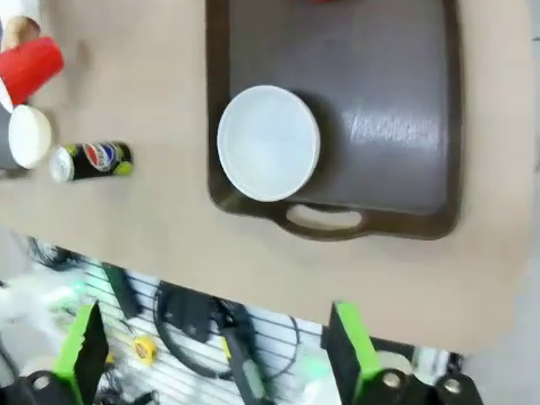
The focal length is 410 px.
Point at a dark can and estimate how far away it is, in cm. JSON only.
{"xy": [93, 160], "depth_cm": 54.6}
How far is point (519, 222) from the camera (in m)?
0.311
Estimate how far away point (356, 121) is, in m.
0.399
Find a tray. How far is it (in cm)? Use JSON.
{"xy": [370, 56], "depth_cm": 37.9}
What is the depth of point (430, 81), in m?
0.347
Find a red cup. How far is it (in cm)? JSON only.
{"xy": [17, 72], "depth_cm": 53.2}
